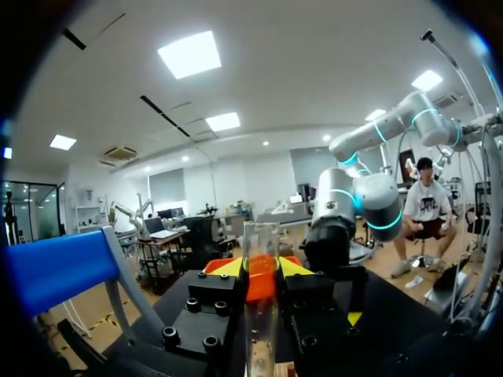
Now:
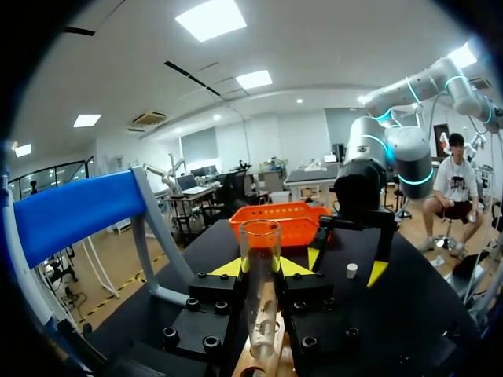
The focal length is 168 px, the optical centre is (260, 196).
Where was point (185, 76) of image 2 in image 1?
[158, 113]
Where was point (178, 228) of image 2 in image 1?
[146, 271]
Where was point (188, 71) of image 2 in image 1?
[161, 108]
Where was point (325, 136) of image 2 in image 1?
[291, 177]
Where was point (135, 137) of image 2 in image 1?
[106, 170]
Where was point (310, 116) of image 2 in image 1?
[276, 158]
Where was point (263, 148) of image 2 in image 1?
[230, 191]
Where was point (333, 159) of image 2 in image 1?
[299, 200]
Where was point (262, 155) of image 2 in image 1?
[228, 198]
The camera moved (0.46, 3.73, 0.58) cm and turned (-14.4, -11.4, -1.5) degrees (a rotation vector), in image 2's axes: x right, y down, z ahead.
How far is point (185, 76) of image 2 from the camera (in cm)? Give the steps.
In image 1: (158, 113)
Lens distortion: too large to triangulate
Depth by eye ≈ 197.5 cm
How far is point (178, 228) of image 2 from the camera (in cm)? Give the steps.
In image 1: (146, 271)
Lens distortion: too large to triangulate
Depth by eye ≈ 255.5 cm
